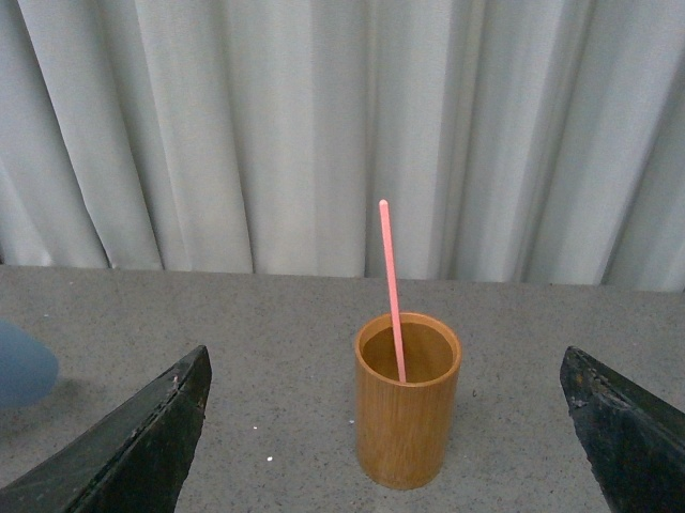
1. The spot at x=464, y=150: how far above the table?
0.175 meters
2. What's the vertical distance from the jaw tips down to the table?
0.282 meters
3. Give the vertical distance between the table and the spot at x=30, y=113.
0.238 meters
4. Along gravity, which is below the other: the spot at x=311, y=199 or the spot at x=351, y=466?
the spot at x=351, y=466
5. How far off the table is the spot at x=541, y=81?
0.275 meters
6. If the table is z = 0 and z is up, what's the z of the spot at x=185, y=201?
0.121 meters
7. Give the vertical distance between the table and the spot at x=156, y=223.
0.074 meters
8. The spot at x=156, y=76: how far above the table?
0.284 meters
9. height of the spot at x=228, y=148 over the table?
0.192 meters
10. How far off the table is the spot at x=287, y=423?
0.000 meters
